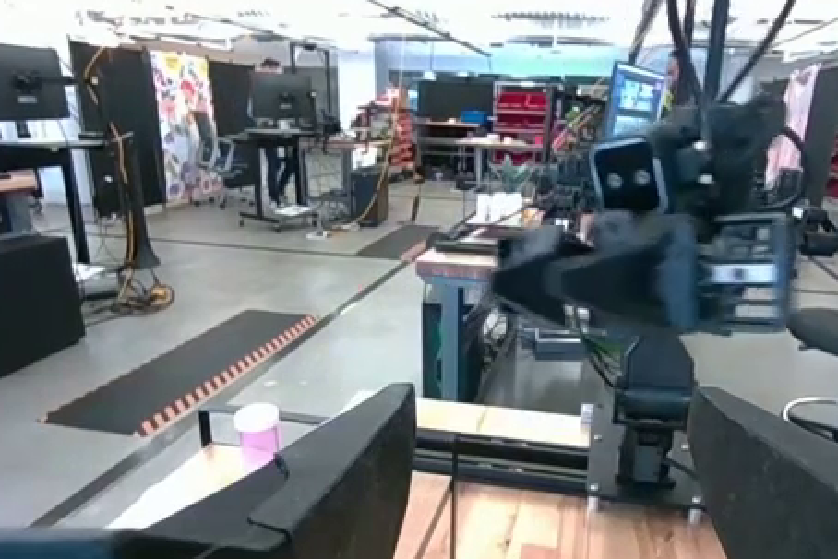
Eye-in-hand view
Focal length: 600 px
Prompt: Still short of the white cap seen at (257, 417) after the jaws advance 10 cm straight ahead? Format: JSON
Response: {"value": true}

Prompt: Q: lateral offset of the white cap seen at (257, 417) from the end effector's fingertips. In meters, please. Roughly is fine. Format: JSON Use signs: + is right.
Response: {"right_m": -0.18}

